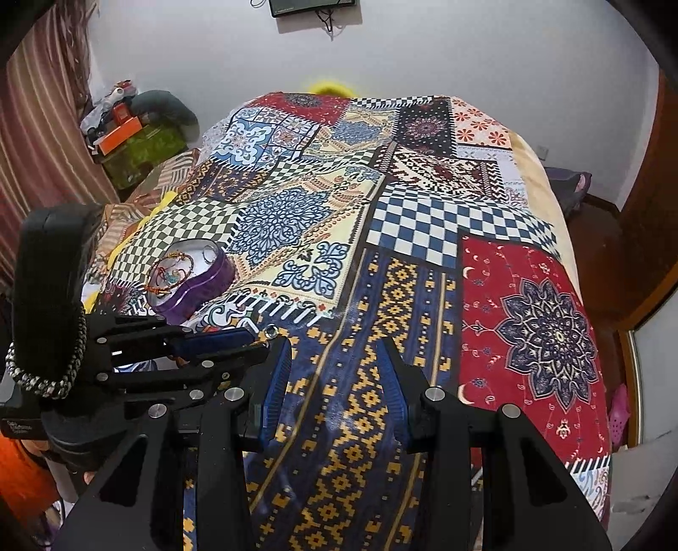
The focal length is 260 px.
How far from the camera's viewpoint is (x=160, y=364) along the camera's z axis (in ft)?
0.558

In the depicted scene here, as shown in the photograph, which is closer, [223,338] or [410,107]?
[223,338]

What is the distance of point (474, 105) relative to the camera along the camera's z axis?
96.1cm

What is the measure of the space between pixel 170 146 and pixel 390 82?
4.477 feet

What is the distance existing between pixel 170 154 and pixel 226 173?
132.0cm

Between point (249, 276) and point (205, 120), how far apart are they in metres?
1.628

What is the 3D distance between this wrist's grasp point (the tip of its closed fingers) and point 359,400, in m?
0.038

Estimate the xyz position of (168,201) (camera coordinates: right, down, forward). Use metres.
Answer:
(-0.389, -0.191, 0.519)

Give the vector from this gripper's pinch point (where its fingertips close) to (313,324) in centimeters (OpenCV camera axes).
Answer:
(-1.3, -0.5, 5.6)

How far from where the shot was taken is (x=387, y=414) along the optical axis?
13.6 cm

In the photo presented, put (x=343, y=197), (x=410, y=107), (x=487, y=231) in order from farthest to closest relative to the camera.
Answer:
(x=410, y=107) > (x=343, y=197) > (x=487, y=231)

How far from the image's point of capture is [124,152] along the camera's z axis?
102.0 centimetres

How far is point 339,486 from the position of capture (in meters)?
0.103

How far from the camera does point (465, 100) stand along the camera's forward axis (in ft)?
3.138

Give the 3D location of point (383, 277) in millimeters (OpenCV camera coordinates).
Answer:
(43, -3, 207)

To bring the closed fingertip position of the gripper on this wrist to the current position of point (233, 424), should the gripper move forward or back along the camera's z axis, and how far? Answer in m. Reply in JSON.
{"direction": "back", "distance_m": 0.064}

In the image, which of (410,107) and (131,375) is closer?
(131,375)

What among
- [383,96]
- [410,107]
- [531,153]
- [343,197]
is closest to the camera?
[343,197]

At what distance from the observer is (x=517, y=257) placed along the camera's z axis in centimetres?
20.5

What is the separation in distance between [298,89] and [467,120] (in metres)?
1.040

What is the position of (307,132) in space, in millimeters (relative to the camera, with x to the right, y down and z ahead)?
(-52, -333, 522)

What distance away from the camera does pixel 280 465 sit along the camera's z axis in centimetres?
11.2

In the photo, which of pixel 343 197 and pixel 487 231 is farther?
pixel 343 197

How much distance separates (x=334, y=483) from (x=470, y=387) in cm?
10.1

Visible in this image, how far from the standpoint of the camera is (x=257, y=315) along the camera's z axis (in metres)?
0.190

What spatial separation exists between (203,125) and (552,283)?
6.078 feet

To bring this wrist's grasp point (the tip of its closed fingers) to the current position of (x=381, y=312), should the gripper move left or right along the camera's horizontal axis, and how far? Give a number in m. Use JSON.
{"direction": "right", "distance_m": 0.037}
